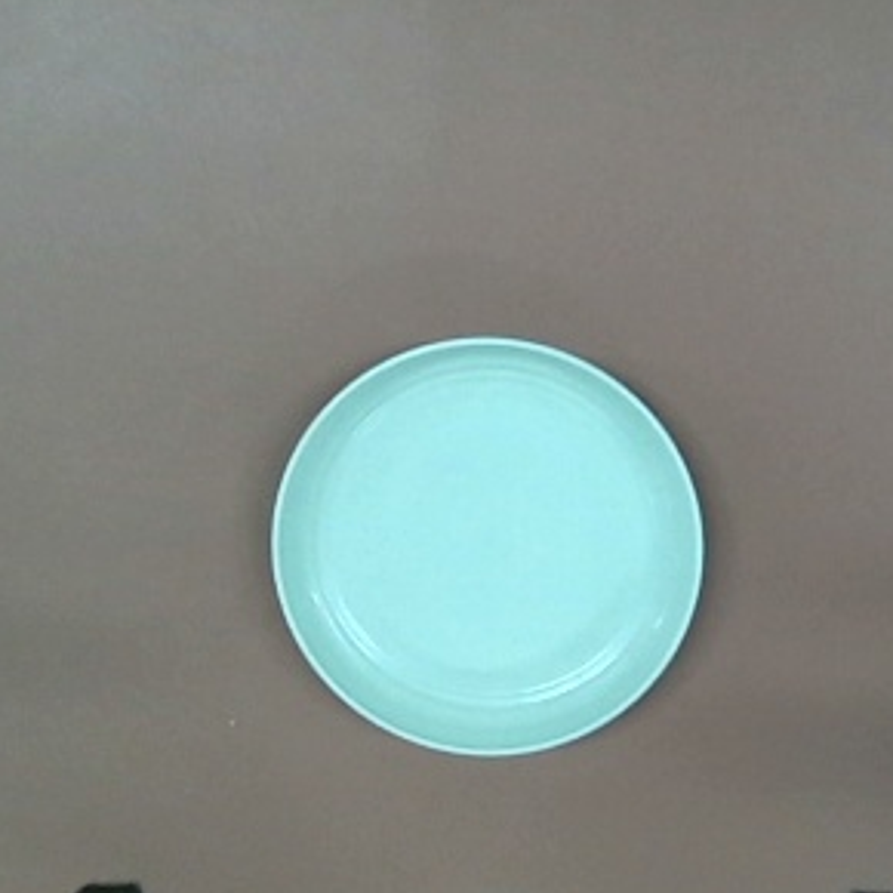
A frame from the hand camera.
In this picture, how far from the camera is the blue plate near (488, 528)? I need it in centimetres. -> around 56.8 cm
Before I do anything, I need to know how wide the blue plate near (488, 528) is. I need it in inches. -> around 7.8 in
